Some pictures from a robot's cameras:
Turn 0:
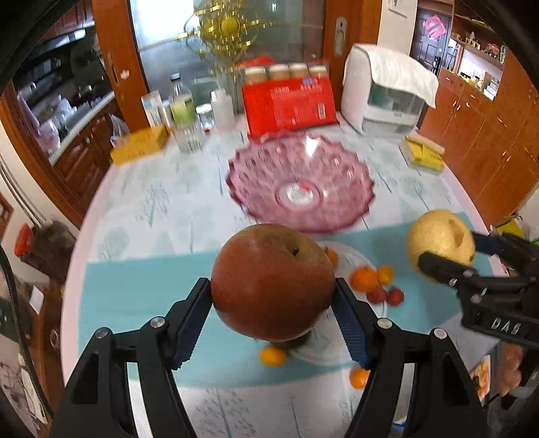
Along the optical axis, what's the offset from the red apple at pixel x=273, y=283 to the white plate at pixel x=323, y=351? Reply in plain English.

Depth difference is 17.7 cm.

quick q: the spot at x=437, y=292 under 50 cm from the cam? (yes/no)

yes

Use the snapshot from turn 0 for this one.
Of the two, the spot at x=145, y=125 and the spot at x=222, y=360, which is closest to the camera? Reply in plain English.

Closer: the spot at x=222, y=360

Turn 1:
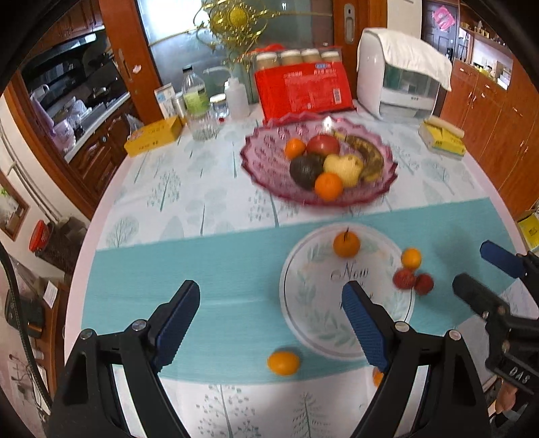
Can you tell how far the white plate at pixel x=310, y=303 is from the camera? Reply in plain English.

Around 26.0 cm.

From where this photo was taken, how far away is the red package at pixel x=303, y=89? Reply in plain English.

That's 45.0 cm.

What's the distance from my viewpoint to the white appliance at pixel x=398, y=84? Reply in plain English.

Estimated at 39.0 cm.

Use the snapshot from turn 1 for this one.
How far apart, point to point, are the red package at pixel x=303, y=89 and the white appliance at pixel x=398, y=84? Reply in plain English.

About 28.3 cm.

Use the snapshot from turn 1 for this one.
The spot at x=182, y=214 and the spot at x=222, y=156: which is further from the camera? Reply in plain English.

I'd go with the spot at x=222, y=156.

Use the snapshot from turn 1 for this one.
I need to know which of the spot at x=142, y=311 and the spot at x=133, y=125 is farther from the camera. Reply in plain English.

Farther: the spot at x=133, y=125

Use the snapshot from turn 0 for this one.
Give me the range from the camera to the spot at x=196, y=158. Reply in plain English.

50.5 cm.

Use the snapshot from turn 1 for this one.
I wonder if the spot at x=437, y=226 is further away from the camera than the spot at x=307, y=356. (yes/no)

yes

